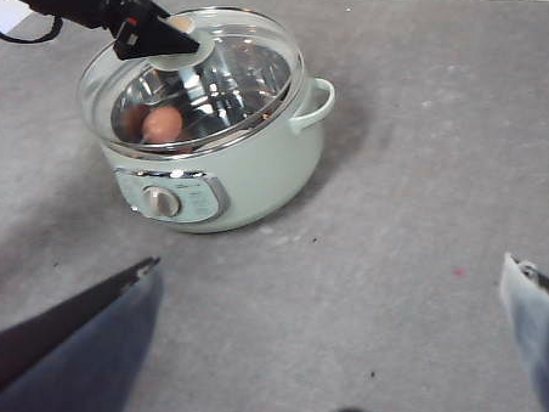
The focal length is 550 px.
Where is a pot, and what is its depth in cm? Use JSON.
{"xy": [220, 151], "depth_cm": 52.3}
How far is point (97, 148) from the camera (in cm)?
75.3
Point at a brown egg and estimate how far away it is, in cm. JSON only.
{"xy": [164, 123], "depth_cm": 64.4}
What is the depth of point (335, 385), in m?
0.48
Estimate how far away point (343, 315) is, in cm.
53.0
